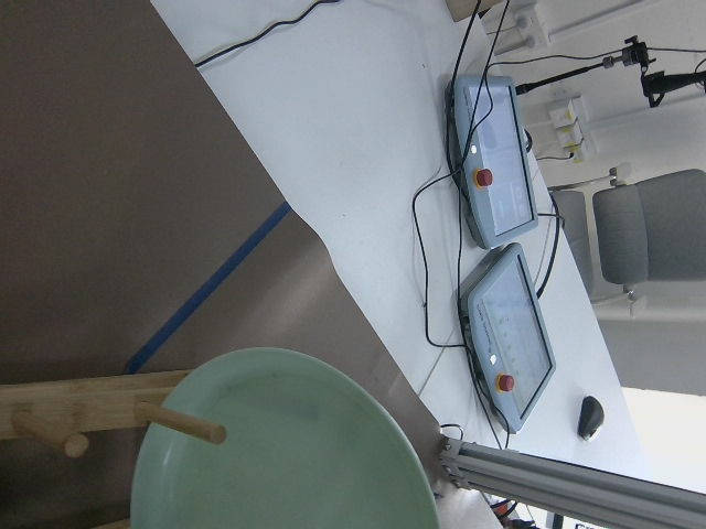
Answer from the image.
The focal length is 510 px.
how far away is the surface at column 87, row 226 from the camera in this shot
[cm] I'd say 35.8 cm.
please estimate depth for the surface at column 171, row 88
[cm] It's about 40.8 cm away.
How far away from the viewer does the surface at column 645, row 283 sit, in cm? Depth: 221.9 cm.
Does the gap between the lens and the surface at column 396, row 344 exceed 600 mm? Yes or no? Yes
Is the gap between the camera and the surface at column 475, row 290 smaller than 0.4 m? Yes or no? No
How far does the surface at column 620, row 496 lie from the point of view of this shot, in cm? Close to 46.9 cm.
